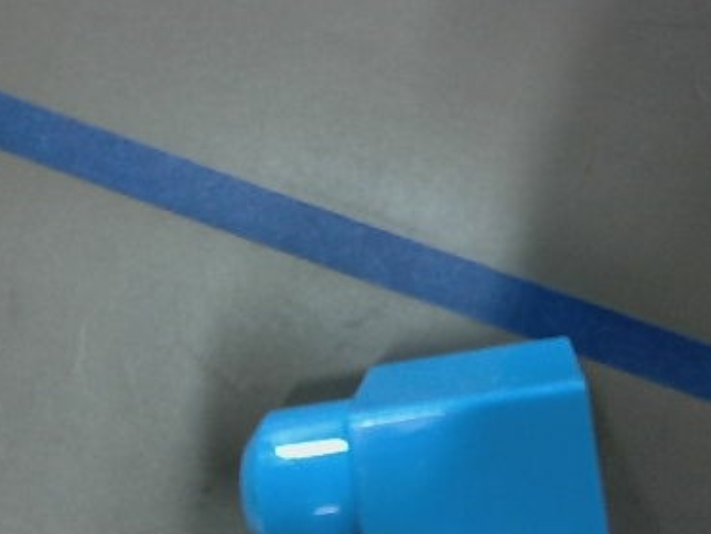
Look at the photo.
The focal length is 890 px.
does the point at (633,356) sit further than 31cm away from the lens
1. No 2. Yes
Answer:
1.
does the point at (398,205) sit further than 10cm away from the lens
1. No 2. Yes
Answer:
2.
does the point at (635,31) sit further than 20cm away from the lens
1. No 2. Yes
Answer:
1.
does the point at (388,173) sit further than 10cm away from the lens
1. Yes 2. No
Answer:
1.
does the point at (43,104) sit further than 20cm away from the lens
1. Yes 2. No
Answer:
2.
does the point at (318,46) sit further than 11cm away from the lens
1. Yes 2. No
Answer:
1.
